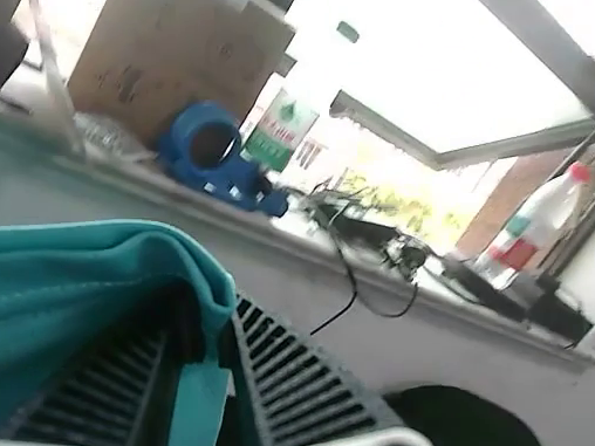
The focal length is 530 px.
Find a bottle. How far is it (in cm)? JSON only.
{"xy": [545, 225], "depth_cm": 117.0}
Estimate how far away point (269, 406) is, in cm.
8.9
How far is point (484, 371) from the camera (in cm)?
102.7
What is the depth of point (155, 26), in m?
0.691
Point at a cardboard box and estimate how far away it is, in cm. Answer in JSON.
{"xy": [171, 41], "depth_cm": 70.7}
